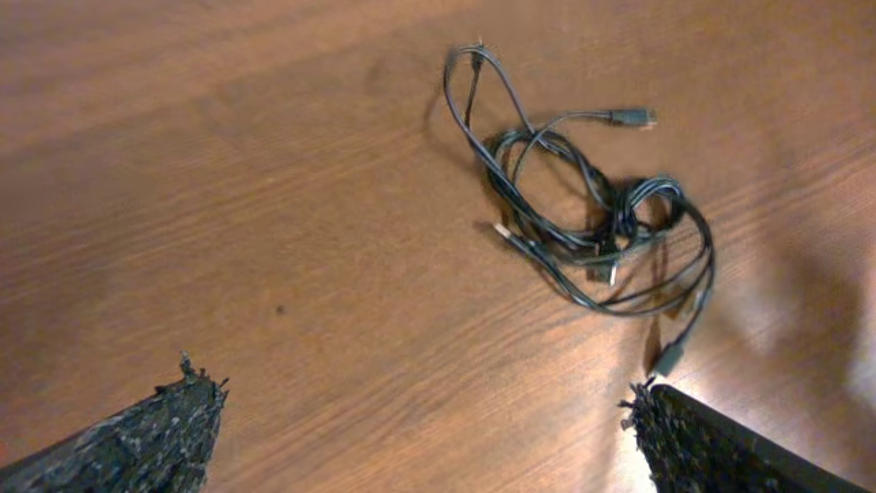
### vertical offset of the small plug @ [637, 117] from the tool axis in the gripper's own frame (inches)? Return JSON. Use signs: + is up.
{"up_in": 0.3}

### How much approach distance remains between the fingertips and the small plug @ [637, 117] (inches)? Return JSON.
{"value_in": 11.9}

